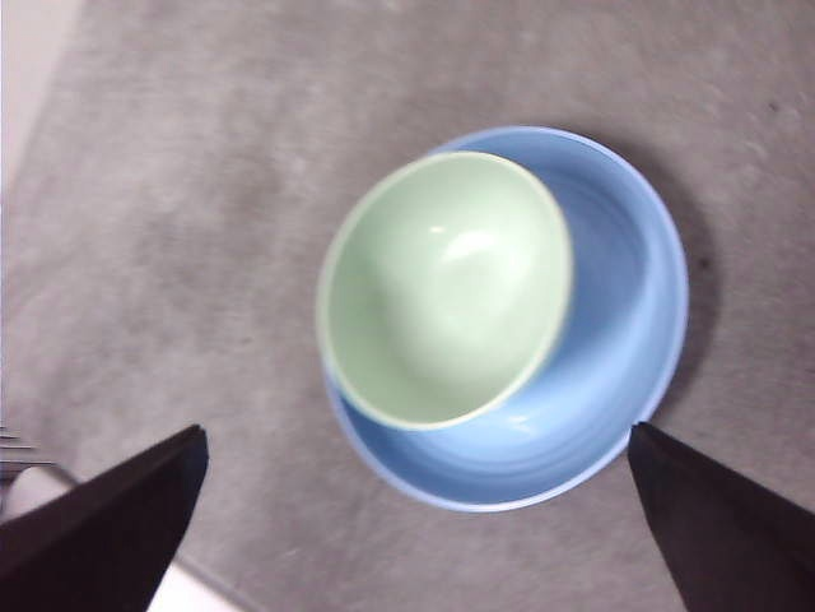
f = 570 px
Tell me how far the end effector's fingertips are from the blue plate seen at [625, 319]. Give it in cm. The fingertips are 18.7 cm from the blue plate seen at [625, 319].
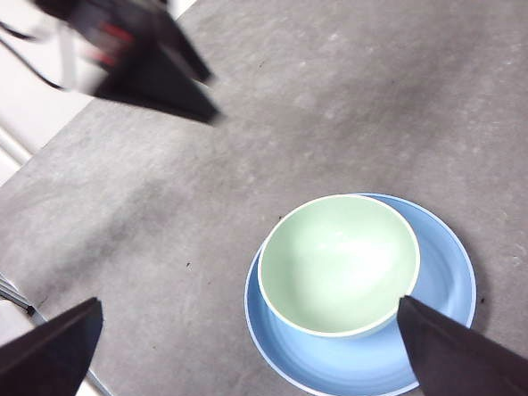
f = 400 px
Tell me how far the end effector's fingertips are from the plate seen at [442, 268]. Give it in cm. The fingertips are 28.4 cm from the plate seen at [442, 268].
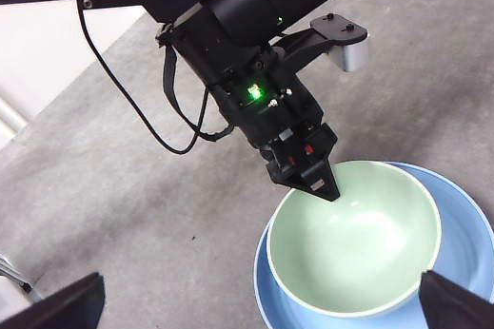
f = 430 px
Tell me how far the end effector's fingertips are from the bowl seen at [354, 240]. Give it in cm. The fingertips are 27.6 cm from the bowl seen at [354, 240].
